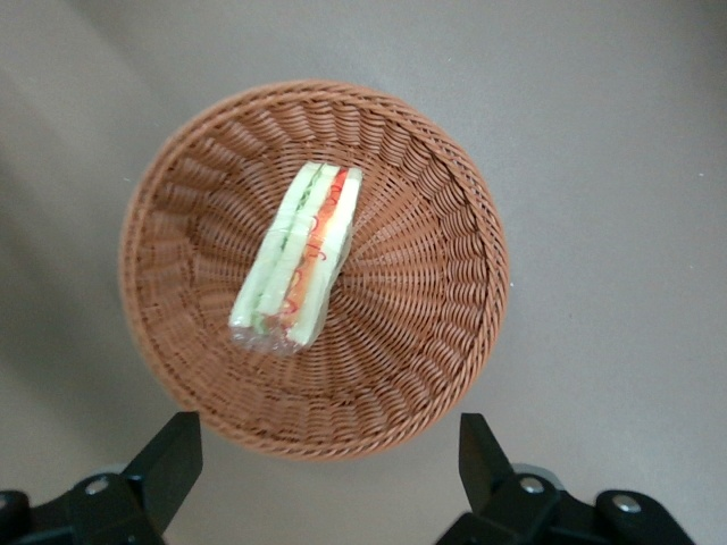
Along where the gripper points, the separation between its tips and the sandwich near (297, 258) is 129 mm.
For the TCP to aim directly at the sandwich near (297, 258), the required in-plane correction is 32 mm to the left and 45 mm up.
